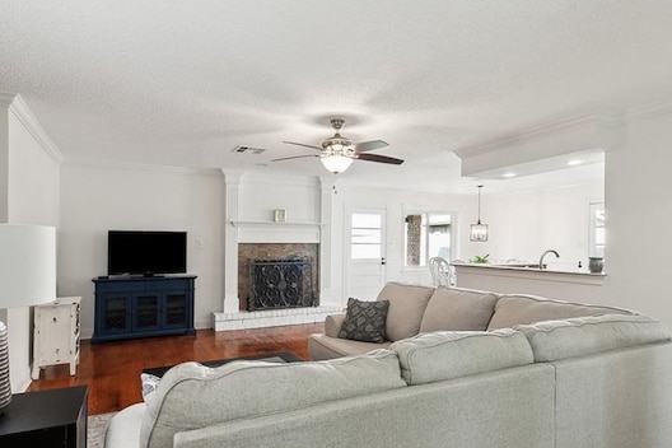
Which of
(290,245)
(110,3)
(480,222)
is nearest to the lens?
(110,3)

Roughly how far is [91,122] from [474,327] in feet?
12.4

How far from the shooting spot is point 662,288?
341cm

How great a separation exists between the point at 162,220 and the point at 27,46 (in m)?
3.90

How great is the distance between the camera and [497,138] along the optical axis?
14.6 ft

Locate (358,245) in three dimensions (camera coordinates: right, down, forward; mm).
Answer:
(420, 400, 7998)

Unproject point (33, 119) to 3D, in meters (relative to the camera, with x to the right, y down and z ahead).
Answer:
(-2.66, -0.92, 3.79)

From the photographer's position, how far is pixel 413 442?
129 centimetres

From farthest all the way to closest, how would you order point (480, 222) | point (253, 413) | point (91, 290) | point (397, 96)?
point (480, 222) > point (91, 290) > point (397, 96) > point (253, 413)

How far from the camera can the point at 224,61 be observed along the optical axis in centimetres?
266

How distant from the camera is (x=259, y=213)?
22.2 feet

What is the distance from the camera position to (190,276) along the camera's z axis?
19.1ft

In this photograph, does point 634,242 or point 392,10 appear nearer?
point 392,10

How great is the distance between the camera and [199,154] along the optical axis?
5.33m

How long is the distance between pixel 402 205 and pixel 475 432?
712cm

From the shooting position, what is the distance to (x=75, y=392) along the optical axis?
1.81 metres

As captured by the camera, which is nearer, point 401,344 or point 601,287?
point 401,344

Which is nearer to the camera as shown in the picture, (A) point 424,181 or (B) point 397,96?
(B) point 397,96

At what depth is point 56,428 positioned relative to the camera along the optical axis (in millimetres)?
1485

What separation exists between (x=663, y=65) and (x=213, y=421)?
322 cm

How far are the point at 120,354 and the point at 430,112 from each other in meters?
4.23

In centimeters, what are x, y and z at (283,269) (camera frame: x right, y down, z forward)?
(-84, 73, 678)

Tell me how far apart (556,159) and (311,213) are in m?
3.98
